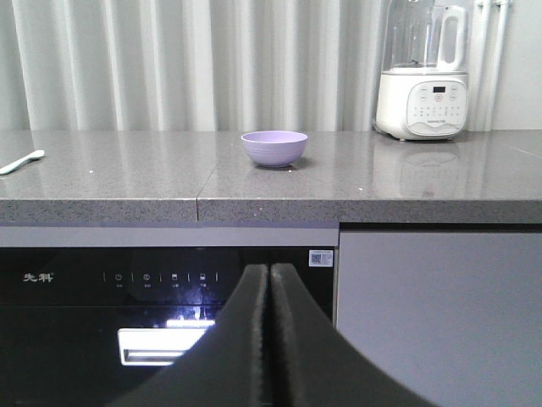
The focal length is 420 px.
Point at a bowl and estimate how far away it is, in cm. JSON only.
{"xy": [272, 147], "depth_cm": 77.9}
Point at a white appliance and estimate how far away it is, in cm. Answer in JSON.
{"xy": [424, 78], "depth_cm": 100.0}
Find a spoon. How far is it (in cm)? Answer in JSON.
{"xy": [36, 154], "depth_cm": 89.9}
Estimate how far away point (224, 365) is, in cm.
6.9
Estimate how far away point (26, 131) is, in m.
1.230
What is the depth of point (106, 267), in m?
0.702
